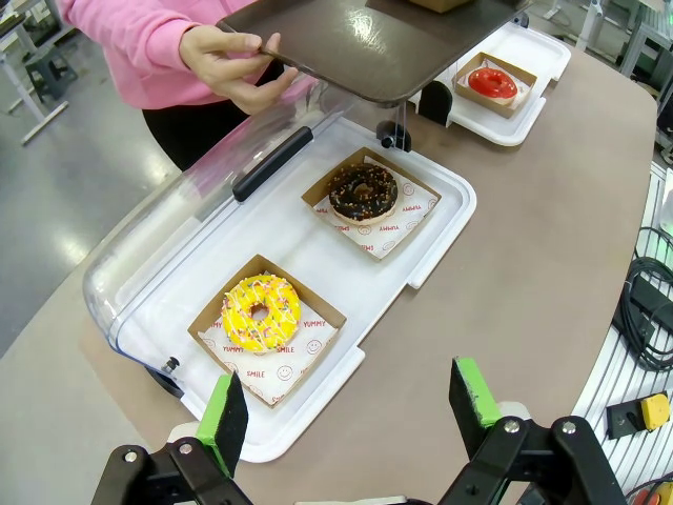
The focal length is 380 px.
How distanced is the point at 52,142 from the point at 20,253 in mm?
929

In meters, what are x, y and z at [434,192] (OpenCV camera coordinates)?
(0.136, -0.090, 0.508)

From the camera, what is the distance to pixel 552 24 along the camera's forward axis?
234.1cm

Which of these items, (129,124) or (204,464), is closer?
(204,464)

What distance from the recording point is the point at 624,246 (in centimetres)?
47.3

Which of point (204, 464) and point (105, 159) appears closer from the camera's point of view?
point (204, 464)

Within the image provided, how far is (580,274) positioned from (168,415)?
0.578 meters

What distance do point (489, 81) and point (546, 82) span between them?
14.4cm

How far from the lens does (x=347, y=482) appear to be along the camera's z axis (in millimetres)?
365

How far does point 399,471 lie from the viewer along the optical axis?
14.45 inches

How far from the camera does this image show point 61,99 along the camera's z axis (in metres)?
2.351

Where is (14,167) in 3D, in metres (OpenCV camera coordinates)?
(-2.372, -0.661, 2.023)

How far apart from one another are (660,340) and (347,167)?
26.51 inches

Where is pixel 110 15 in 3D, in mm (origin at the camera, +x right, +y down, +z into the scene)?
(-333, -358, 410)

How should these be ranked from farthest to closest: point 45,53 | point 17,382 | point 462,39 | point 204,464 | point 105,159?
point 45,53
point 105,159
point 17,382
point 462,39
point 204,464

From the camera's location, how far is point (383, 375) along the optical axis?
42.0 centimetres

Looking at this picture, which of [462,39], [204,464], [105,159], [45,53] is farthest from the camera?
[45,53]

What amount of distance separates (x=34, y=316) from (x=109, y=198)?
2.430ft

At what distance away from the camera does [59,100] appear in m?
2.349

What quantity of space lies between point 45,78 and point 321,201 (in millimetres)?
3253

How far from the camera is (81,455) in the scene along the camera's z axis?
111.0cm

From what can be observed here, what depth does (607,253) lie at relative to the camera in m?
0.471

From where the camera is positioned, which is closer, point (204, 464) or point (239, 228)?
point (204, 464)
